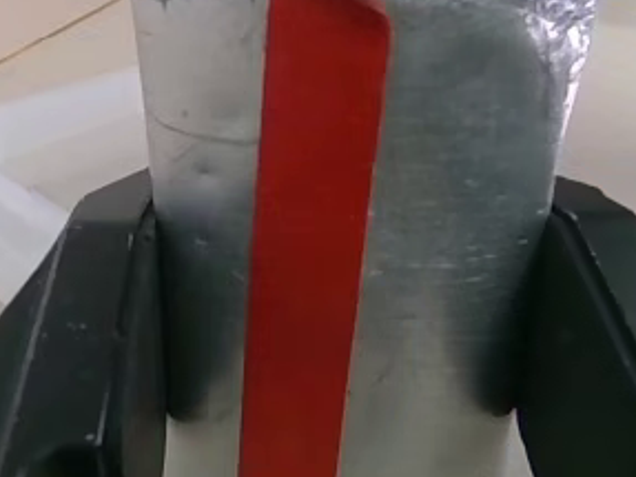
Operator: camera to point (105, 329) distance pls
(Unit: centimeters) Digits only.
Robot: 6.7
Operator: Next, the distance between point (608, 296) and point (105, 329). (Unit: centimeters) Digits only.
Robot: 4.0
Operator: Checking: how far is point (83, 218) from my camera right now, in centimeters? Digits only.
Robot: 8.0
